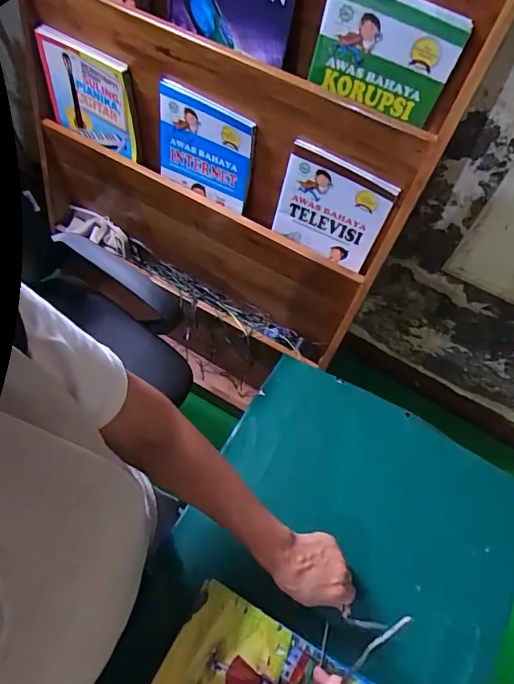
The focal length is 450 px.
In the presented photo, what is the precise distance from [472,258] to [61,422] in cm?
88.2

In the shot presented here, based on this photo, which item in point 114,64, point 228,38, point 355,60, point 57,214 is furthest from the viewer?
point 57,214

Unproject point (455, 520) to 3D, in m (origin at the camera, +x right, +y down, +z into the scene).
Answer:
(0.276, 0.249, 0.625)

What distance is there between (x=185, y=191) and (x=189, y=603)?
0.740 metres

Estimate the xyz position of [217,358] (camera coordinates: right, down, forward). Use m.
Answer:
(-0.117, 0.048, 1.323)

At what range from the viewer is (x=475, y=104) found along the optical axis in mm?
695

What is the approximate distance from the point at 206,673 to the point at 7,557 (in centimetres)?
35.2

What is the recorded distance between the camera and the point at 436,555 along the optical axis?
2.022 ft

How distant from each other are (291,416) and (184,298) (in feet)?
1.756

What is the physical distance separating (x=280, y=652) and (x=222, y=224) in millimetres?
746

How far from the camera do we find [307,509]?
2.201 feet

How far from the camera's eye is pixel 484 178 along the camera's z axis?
2.558ft

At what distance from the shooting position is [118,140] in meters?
0.970

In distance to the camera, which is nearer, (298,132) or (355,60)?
(355,60)

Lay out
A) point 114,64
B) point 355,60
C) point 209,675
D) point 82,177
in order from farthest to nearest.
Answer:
point 82,177
point 114,64
point 355,60
point 209,675

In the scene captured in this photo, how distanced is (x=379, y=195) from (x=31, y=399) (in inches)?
26.12

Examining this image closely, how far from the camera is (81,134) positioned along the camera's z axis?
0.978m

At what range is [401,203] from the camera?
29.31 inches

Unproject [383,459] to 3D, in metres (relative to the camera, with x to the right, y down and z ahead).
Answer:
(0.190, 0.176, 0.671)

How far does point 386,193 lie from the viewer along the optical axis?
75.6 cm

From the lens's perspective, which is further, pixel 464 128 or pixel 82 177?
pixel 82 177

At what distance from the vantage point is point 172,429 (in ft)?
1.480

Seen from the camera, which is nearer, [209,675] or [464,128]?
[209,675]
